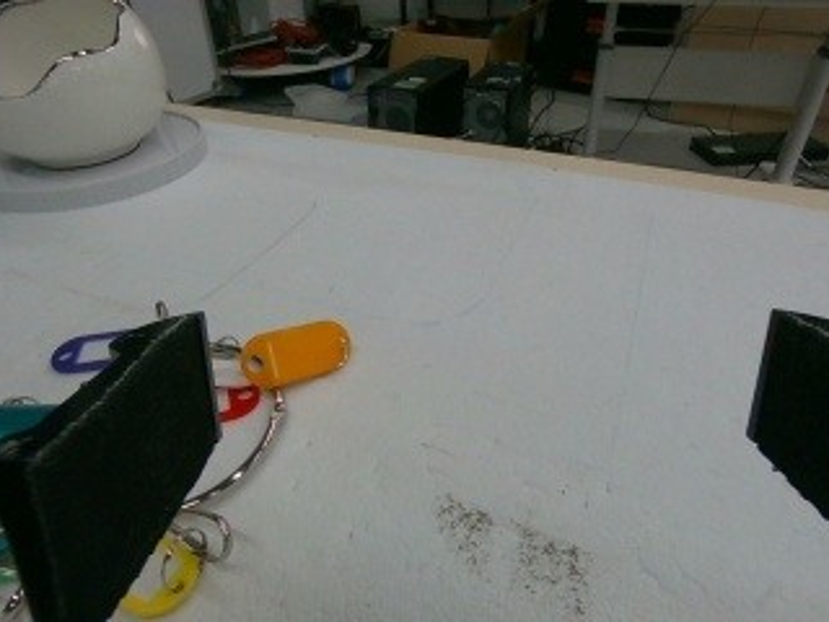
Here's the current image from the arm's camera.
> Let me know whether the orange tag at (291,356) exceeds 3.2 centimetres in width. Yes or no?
no
